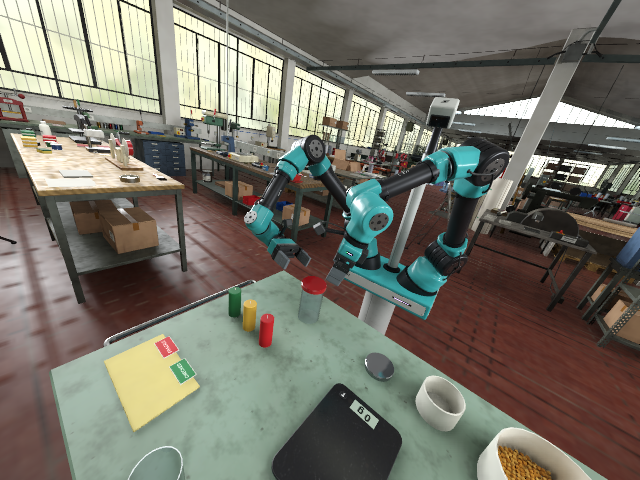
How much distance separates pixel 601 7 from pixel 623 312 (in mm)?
4765

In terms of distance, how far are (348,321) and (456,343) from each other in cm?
170.9

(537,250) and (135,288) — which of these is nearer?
(135,288)

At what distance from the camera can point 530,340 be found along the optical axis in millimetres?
2169

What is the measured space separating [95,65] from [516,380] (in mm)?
7788

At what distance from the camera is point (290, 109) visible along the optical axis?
8046mm

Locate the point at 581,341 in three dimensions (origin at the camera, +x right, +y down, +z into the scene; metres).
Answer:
(2.565, 0.996, 2.282)

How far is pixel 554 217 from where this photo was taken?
2777 millimetres

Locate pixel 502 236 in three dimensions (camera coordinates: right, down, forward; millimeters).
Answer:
(4224, -81, 5385)

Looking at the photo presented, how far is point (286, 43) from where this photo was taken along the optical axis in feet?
23.798

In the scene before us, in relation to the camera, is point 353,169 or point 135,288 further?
point 353,169

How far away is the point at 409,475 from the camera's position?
43.5cm

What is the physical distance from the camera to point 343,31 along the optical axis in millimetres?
5948

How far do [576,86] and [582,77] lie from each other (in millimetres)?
1488

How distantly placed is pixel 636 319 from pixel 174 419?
3576 mm

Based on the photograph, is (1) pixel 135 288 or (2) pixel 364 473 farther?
(1) pixel 135 288

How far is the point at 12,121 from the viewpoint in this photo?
3.497 meters

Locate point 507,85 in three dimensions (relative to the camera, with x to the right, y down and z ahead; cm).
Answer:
(1015.7, -837.0, 1260.6)

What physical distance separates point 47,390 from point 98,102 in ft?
19.258

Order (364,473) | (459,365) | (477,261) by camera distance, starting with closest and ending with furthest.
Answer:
(364,473)
(459,365)
(477,261)

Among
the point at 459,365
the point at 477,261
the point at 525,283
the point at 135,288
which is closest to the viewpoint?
the point at 459,365

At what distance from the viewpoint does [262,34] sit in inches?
236.29

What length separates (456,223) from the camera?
2.734ft
